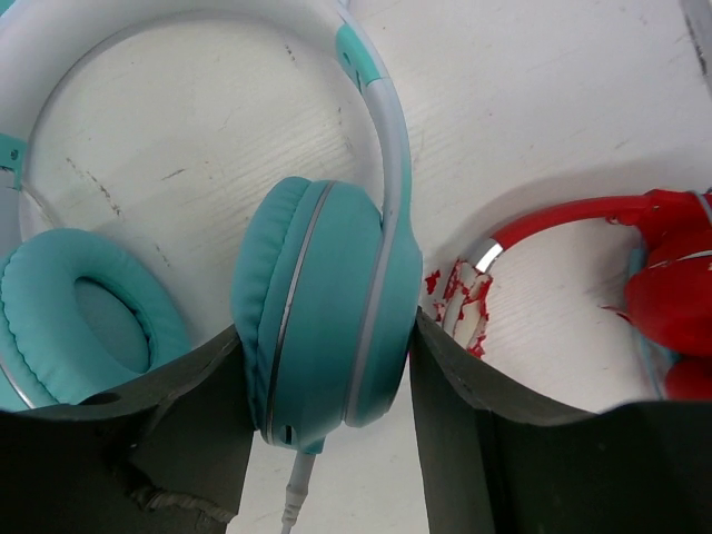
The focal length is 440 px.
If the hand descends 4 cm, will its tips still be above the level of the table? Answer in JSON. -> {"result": true}
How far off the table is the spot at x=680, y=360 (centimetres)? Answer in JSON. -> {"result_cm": 1.9}
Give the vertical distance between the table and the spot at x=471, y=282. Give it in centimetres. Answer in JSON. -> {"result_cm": 2.4}
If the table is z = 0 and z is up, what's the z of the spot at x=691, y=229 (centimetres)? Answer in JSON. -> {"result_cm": 3.9}
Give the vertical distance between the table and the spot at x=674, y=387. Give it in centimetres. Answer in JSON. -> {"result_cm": 2.5}
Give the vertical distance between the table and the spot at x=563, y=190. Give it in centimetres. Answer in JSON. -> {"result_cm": 0.0}
